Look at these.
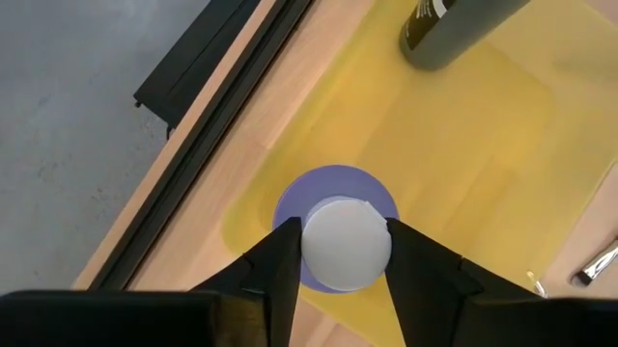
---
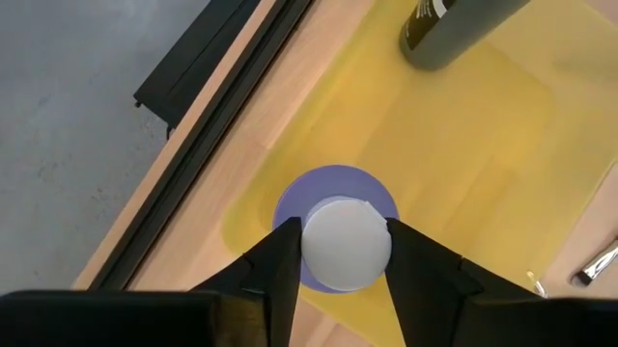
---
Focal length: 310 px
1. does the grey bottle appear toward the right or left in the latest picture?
Right
